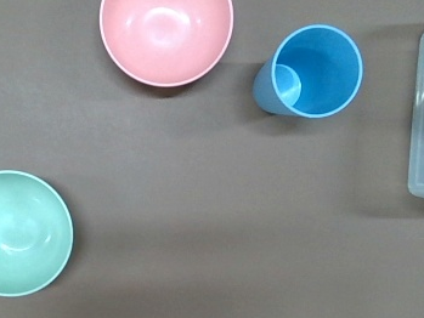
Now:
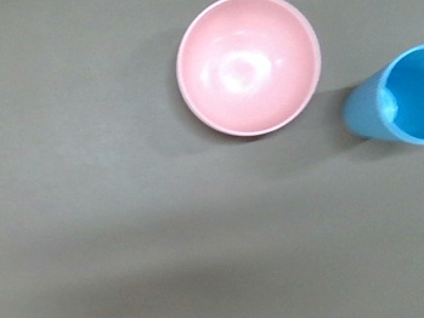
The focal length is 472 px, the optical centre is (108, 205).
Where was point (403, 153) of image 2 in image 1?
[297, 126]
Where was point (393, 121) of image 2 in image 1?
[294, 97]
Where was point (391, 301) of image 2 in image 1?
[271, 264]
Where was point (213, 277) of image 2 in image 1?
[111, 219]
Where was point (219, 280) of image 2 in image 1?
[116, 223]
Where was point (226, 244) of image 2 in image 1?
[128, 190]
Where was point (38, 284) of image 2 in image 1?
out of view
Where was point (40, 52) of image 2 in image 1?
out of view
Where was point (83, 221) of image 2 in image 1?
out of view
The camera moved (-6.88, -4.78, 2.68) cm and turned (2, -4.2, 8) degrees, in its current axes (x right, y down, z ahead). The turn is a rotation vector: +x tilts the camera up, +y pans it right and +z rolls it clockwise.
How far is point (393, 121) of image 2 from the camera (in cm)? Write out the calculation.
Same point in image 1: (294, 97)
Lens distortion: small
Without the rotation = (294, 97) rotated by (-2, 4.2, -8) degrees = (317, 83)
Shift in x = 317 - 393 = -76 px
Pixels from centre = 317 - 108 = 209 px
Depth = (focal length · move right - pixels from centre · move ahead) / shift = (472 · (-6.88) - 209 · 2.68) / (-76) = (-3247.36 - 560.12) / (-76) = -3807.48 / (-76) = 50.1 cm
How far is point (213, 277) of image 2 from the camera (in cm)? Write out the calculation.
Same point in image 1: (111, 219)
Lens distortion: small
Without the rotation = (111, 219) rotated by (-2, 4.2, -8) degrees = (149, 233)
Shift in x = 149 - 213 = -64 px
Pixels from centre = 149 - 108 = 41 px
Depth = (focal length · move right - pixels from centre · move ahead) / shift = (472 · (-6.88) - 41 · 2.68) / (-64) = (-3247.36 - 109.88) / (-64) = -3357.24 / (-64) = 52.5 cm
